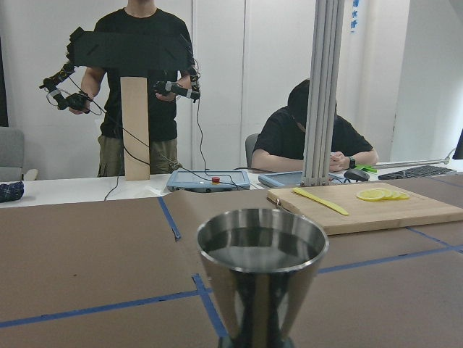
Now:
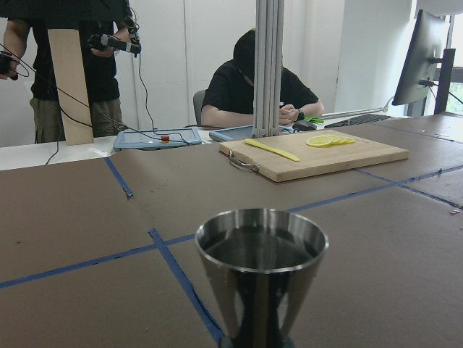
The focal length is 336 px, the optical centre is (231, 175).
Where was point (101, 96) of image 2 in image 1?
[160, 136]
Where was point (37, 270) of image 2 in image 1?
[89, 304]
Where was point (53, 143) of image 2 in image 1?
[113, 178]
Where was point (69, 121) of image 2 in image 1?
[129, 158]
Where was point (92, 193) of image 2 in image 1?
[144, 232]
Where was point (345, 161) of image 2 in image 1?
[397, 218]
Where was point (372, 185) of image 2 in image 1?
[425, 248]
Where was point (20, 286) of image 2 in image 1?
[72, 318]
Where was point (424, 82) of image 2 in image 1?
out of view
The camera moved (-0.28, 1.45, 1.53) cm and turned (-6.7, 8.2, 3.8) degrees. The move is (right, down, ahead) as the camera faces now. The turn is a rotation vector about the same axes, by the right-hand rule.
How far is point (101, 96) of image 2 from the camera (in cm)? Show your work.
Same point in image 1: (160, 136)
Lens distortion: small
Corrected for the turn = (160, 136) rotated by (6.7, -8.2, -3.8) degrees = (102, 100)
Disparity in y = 100 - 96 = 4 px, too small to triangulate
Depth ≈ 154.7 cm
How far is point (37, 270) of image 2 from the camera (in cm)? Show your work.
Same point in image 1: (89, 304)
Lens distortion: small
Corrected for the turn = (89, 304) rotated by (6.7, -8.2, -3.8) degrees = (44, 279)
Disparity in y = 279 - 270 = 9 px, too small to triangulate
Depth ≈ 33.9 cm
